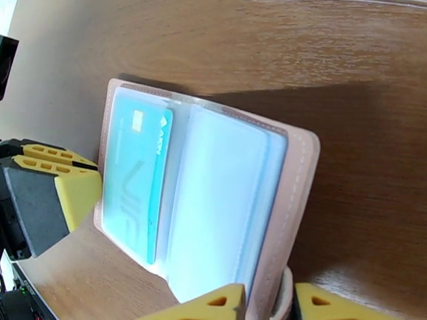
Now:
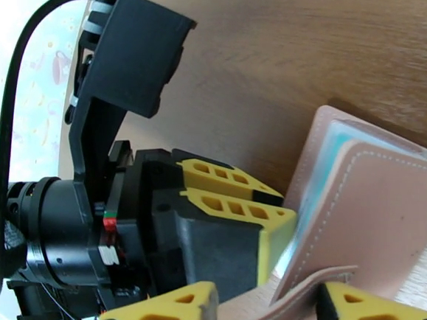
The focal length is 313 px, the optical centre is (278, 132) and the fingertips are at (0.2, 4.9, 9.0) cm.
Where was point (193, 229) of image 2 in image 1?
[10, 176]
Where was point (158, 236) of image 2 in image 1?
out of view
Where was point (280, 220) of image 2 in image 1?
[80, 175]
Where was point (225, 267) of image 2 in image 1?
[38, 210]
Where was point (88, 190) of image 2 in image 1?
out of view
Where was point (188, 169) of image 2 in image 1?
[27, 149]
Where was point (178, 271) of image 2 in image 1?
[15, 218]
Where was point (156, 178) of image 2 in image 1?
[4, 153]
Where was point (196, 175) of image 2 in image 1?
[32, 152]
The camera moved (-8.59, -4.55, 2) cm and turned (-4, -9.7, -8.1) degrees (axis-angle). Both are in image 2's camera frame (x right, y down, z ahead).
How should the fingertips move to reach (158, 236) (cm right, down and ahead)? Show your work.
Match in image 1: out of view, so can't triangulate
Depth by eye ≈ 11.4 cm
Right of the camera ≈ -4.9 cm
Down from the camera ≈ 4.2 cm
Offset = (right, down, depth) - fingertips = (-4.9, 4.2, 11.4) - (0.2, 4.9, 9.0) = (-5.1, -0.7, 2.4) cm
Is that point where the fingertips would close? no
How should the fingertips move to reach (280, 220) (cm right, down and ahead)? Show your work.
Match in image 1: (80, 175)
Lens distortion: too large to triangulate
Depth by eye ≈ 13.8 cm
Right of the camera = (x - centre x) · depth / focal length = (280 - 278) · 13.8 / 313 = 0.1 cm
Down from the camera = (y - centre y) · depth / focal length = (220 - 132) · 13.8 / 313 = 3.9 cm
Offset = (right, down, depth) - fingertips = (0.1, 3.9, 13.8) - (0.2, 4.9, 9.0) = (-0.1, -1.0, 4.8) cm
Is that point where the fingertips would close? no
